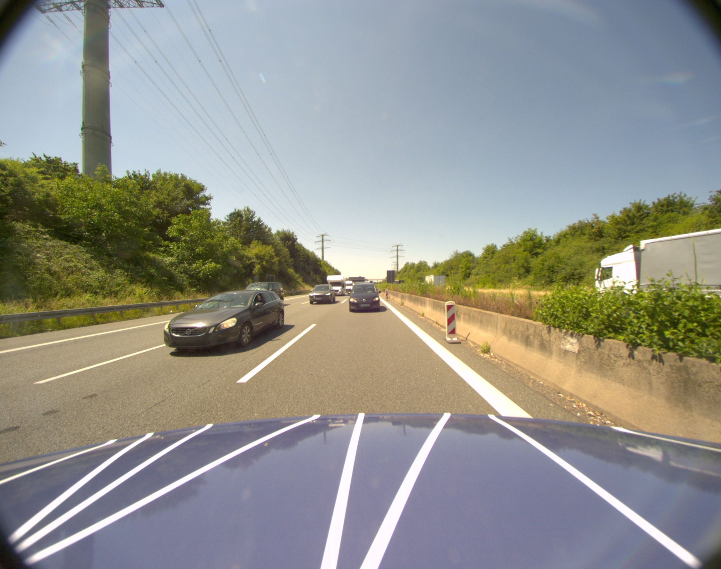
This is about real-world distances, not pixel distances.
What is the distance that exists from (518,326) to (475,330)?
4.46ft

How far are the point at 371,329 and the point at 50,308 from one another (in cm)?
1538

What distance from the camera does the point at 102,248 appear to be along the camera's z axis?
19602 millimetres

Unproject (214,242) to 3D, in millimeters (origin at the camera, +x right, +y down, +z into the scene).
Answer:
(-14743, -4506, 25242)

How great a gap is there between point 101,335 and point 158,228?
27.2 meters

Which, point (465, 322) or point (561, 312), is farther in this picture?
point (465, 322)

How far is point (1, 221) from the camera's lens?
1625cm

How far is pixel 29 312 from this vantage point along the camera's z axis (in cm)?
1008

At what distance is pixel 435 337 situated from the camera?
24.1 feet

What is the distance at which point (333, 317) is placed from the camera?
1285cm

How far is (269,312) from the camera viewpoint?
8.21m

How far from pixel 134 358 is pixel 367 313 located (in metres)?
10.1

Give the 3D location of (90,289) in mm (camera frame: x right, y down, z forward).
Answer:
(-16334, 109, 15218)

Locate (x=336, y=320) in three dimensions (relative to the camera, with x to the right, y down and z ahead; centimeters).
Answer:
(-121, 155, 1195)

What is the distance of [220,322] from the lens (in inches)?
239

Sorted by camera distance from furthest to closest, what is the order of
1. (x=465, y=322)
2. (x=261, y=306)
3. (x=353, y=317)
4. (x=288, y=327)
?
(x=353, y=317)
(x=288, y=327)
(x=261, y=306)
(x=465, y=322)

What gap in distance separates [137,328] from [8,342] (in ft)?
10.8

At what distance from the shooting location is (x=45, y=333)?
9970 mm

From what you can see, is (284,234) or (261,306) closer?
(261,306)

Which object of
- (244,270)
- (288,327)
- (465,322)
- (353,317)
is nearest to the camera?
(465,322)

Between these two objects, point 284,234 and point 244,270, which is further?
point 284,234

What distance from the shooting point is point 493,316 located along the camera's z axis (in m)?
6.10

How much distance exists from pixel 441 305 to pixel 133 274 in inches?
891
